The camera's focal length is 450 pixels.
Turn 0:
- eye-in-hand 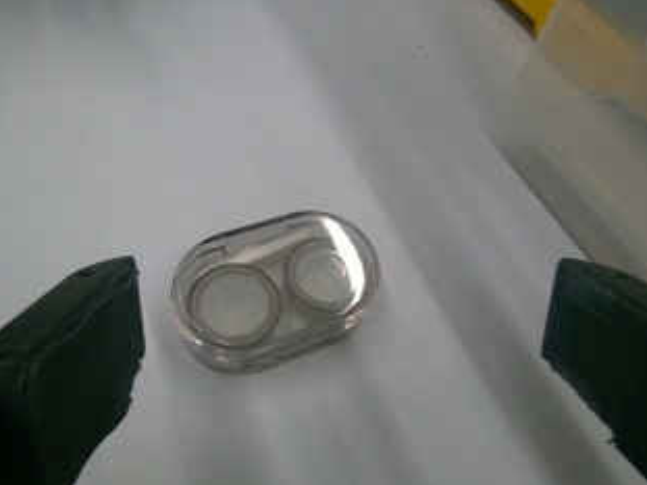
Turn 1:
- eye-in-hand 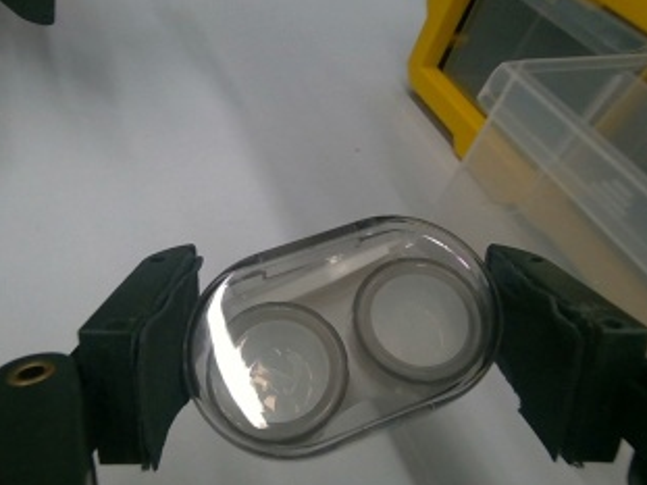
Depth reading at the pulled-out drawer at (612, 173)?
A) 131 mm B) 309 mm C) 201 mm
A) 131 mm
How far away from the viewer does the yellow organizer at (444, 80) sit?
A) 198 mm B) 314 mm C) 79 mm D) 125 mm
B) 314 mm
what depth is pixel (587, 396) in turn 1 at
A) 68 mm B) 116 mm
A) 68 mm
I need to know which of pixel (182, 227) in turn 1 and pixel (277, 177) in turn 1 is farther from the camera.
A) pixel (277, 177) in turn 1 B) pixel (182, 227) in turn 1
A) pixel (277, 177) in turn 1
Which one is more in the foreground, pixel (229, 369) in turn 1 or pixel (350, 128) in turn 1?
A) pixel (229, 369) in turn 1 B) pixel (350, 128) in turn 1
A) pixel (229, 369) in turn 1
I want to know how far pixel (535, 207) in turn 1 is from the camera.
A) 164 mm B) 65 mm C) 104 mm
A) 164 mm
